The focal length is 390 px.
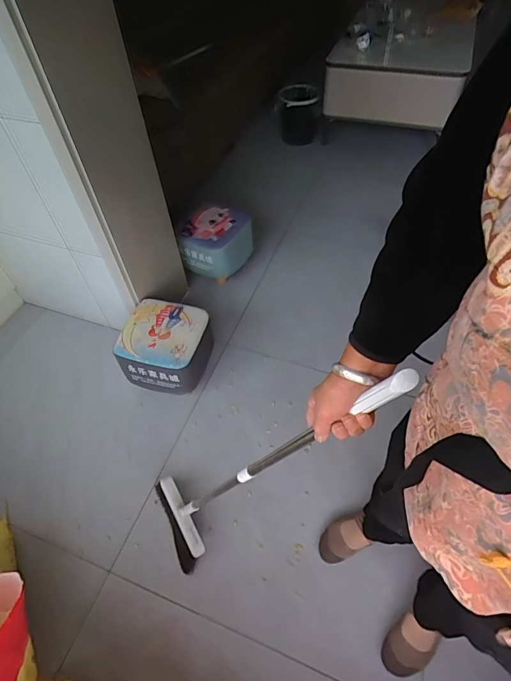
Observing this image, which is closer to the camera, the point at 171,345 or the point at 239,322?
the point at 171,345

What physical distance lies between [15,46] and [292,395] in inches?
43.99

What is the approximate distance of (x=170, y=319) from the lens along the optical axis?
4.178 ft

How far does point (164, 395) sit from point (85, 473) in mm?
335

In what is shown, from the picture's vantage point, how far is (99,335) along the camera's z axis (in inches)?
58.79

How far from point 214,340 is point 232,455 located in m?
0.418

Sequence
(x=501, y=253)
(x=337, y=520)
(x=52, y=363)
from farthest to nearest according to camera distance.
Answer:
(x=52, y=363) > (x=337, y=520) > (x=501, y=253)

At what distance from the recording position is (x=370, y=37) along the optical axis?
210.9 centimetres

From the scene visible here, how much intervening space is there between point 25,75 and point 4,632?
94.2 cm

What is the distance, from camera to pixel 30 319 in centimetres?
154.5

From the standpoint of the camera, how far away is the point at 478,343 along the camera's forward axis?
0.687ft

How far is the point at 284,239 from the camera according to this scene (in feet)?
5.916

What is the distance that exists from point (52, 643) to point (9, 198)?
47.17 inches

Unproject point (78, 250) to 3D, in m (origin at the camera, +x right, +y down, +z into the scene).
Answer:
(-0.540, -0.274, 1.204)

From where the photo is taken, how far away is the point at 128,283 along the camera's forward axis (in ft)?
4.096

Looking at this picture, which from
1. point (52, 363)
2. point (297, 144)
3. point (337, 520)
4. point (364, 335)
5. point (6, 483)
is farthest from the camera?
point (297, 144)

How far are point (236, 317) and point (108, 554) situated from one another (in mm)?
883

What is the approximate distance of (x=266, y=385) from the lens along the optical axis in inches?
53.73

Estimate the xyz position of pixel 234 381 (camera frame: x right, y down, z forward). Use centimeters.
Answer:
(-7.2, 14.0, 136.4)

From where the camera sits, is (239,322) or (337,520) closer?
(337,520)

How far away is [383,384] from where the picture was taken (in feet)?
1.420

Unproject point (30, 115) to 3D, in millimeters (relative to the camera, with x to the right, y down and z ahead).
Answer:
(-488, -489, 856)

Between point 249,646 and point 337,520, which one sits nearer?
point 249,646
